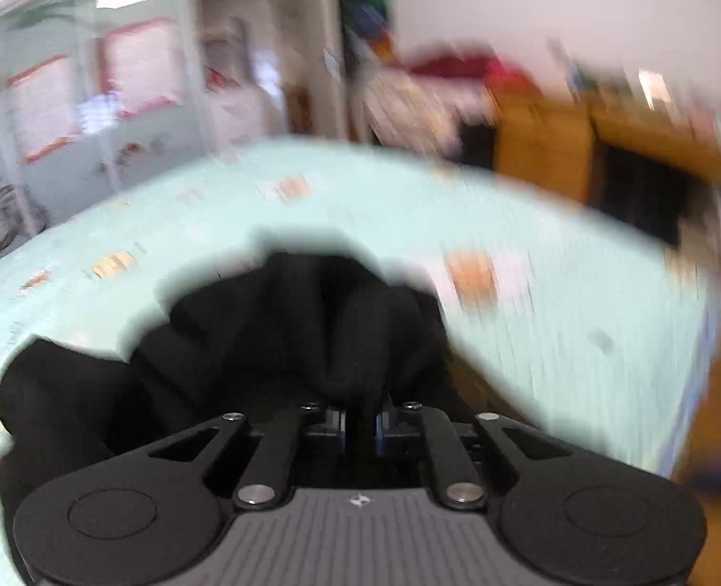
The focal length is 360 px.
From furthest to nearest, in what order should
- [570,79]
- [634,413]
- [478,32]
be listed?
[478,32] → [570,79] → [634,413]

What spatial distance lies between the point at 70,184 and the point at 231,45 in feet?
5.01

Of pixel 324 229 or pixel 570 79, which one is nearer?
pixel 324 229

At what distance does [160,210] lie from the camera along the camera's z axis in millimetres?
841

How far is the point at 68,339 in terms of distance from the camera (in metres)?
0.40

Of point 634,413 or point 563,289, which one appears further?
point 563,289

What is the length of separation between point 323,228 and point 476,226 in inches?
10.15

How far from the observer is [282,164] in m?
1.05

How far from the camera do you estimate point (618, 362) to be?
0.932ft

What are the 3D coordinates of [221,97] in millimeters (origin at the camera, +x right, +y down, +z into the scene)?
(-874, -1247, 1868)

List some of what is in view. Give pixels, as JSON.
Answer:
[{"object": "dark cloth", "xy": [347, 344]}]

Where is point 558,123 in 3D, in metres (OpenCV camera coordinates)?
(0.679, -0.590, 0.977)

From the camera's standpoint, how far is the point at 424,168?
872 millimetres

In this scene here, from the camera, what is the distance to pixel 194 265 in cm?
53.9

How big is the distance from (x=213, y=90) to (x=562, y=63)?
6.516ft

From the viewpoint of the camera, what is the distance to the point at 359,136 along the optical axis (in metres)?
2.52

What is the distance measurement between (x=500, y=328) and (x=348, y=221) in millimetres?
351

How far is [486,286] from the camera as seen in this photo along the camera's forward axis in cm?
41.8
